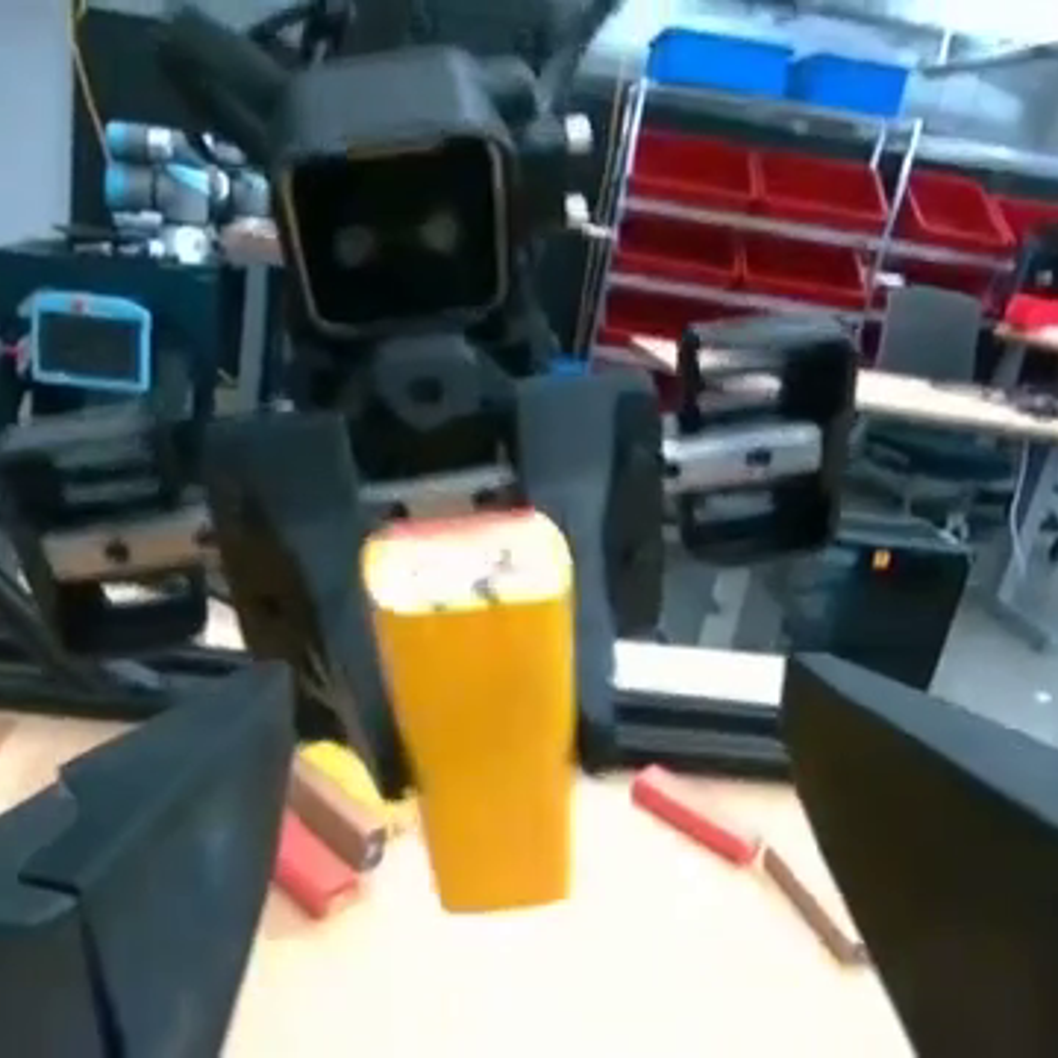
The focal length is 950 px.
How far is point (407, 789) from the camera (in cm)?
13.6
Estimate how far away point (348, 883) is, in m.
0.45
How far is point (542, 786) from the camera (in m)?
0.13
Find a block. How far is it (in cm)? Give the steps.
Pixel: (486, 706)
Edge pixels: (395, 722), (573, 702)
Size in pixels = √((573 - 395)² + (722 - 702)²) = 179 px
True size ≈ 2.3 cm
Depth = focal length × true size / size in pixels = 950 × 2.3 / 179 = 12.2 cm
